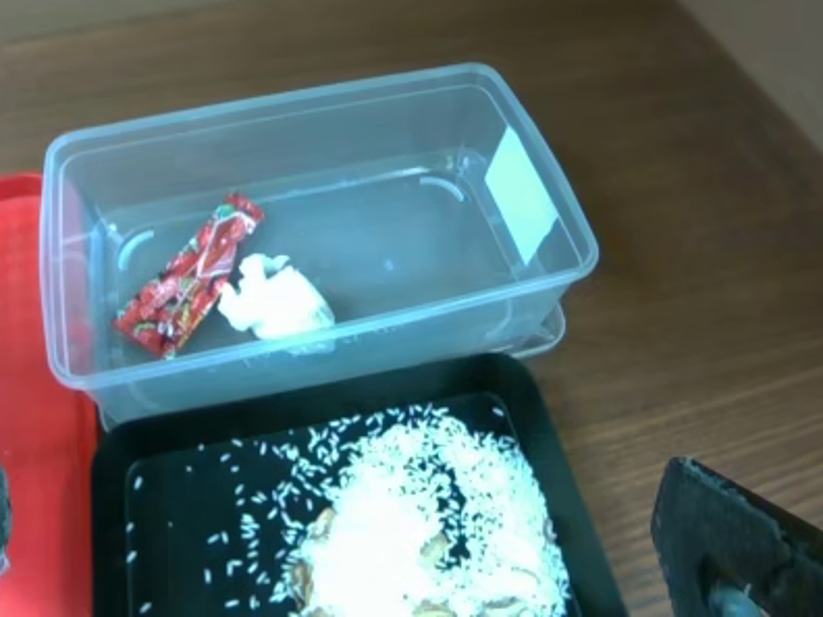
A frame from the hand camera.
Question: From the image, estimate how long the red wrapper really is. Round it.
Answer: 13 centimeters

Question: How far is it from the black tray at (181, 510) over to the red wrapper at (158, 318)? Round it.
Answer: 12 centimeters

